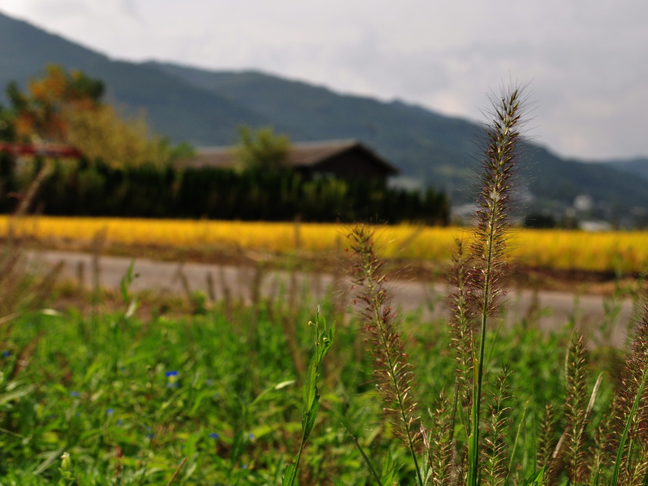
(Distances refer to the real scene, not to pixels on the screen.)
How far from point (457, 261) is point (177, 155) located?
231 feet

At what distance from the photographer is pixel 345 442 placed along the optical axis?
2414mm

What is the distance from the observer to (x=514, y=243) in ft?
2.66

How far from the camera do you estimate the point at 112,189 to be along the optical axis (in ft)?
76.6

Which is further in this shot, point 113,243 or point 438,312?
point 113,243

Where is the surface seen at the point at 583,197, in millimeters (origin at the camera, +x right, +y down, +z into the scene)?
(9942, -1739, 20902)

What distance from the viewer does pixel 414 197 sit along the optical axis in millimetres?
23853

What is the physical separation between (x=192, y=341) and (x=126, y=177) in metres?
21.8

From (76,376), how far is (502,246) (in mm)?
2530

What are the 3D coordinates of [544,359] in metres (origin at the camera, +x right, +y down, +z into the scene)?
(1.40, 0.74, 3.48)

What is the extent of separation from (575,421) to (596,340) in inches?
87.6

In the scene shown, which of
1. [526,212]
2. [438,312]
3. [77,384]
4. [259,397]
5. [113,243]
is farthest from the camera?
[113,243]

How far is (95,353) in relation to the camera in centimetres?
299

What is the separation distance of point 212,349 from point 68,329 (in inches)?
54.5

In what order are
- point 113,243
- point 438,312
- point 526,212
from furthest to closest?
point 113,243, point 438,312, point 526,212

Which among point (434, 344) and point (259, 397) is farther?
point (434, 344)

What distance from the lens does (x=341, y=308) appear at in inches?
103

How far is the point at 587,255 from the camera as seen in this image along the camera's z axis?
9.85 meters

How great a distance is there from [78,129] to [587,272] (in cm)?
3640

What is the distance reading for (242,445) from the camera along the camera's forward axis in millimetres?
1844

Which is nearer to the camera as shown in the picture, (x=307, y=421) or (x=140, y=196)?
(x=307, y=421)

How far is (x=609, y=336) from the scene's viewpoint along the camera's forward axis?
2.88m

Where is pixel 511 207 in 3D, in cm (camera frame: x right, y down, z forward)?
(28, -5, 82)
